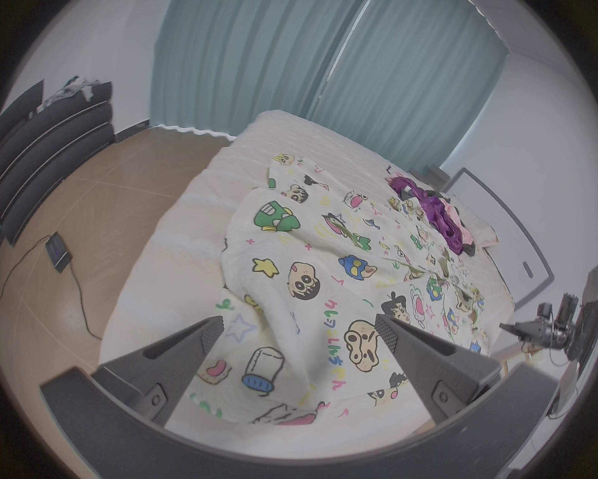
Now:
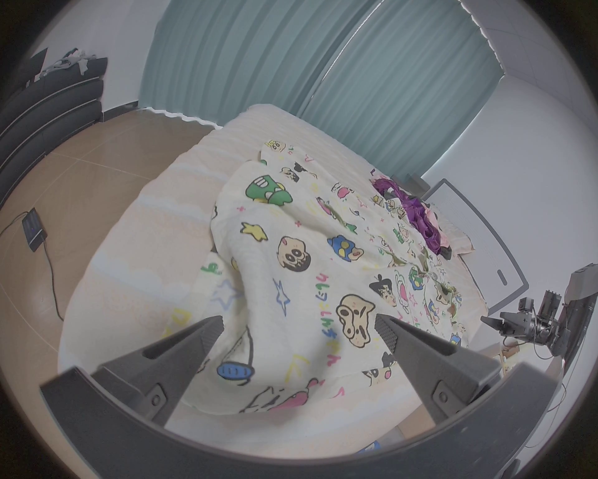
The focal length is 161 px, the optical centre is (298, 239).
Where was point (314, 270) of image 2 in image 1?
[323, 297]
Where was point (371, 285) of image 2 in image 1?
[383, 305]
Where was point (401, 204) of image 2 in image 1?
[419, 203]
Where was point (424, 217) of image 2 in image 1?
[444, 215]
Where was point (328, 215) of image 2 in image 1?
[338, 235]
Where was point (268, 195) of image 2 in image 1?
[276, 222]
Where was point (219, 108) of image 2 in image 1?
[229, 118]
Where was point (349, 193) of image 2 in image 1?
[363, 201]
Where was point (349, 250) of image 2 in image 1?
[362, 267]
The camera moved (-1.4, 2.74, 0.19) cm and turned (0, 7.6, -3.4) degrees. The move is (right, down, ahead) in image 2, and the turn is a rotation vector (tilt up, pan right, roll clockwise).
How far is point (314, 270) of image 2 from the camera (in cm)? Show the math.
Match in image 1: (323, 297)
Lens distortion: small
Without the rotation = (323, 297) rotated by (0, -7.6, 3.4) degrees = (298, 297)
Parallax in y = 297 - 270 = 27 px
Pixels from centre = 297 - 239 = 58 px
Depth = (focal length * move down - pixels from centre * move ahead) / parallax = (161 * 2.74 - 58 * 0.19) / 27 = (441.14 - 11.02) / 27 = 430.12 / 27 = 15.9 cm
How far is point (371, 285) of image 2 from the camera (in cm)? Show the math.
Match in image 1: (383, 305)
Lens distortion: too large to triangulate
Estimated depth: about 17.8 cm
